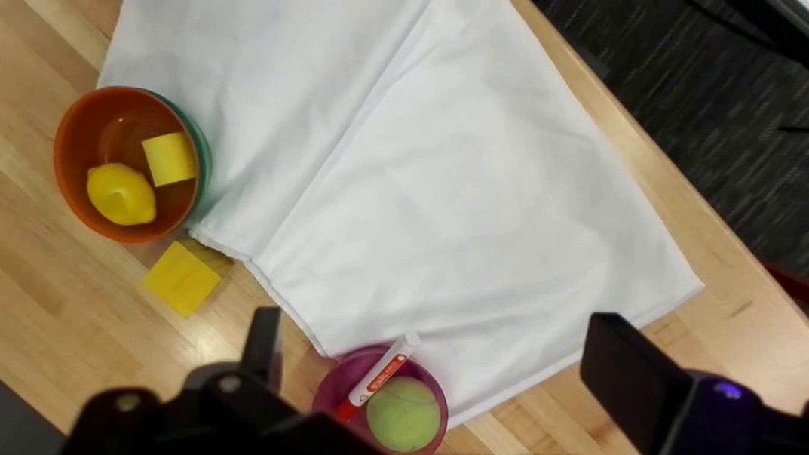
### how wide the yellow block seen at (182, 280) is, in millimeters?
51 mm

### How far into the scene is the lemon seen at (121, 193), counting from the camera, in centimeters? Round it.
44 cm

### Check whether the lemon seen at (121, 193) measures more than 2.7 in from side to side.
no

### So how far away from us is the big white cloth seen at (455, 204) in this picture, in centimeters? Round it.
48 cm

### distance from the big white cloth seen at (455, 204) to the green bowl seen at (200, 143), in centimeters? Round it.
22 cm

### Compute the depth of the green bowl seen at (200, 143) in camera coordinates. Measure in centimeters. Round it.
44 cm

